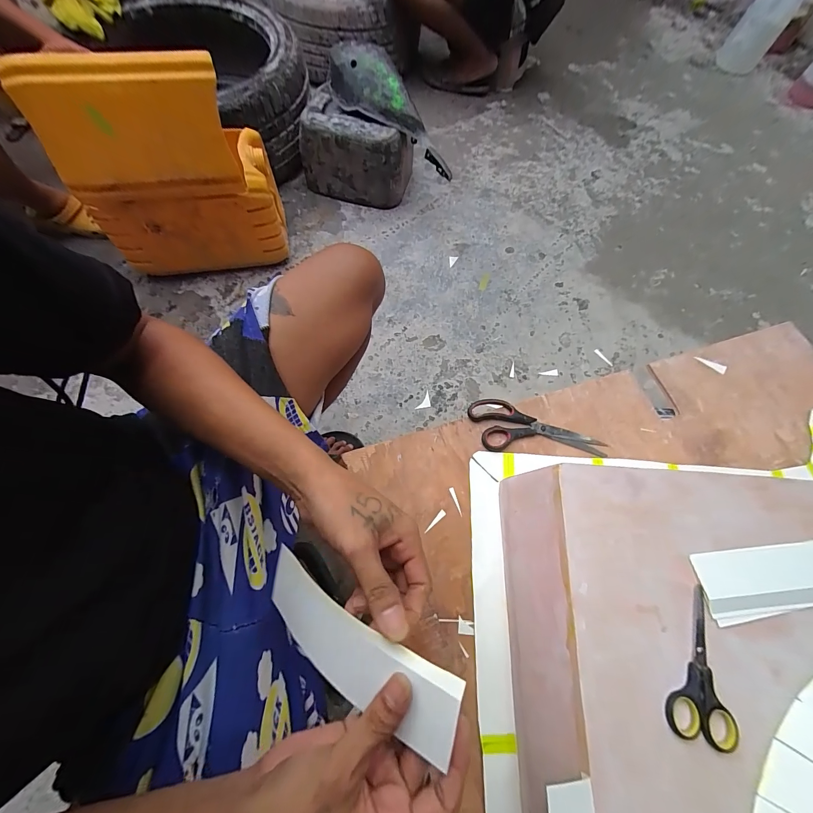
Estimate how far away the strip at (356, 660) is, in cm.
26.6
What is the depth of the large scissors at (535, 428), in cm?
57.7
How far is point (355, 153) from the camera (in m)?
0.973
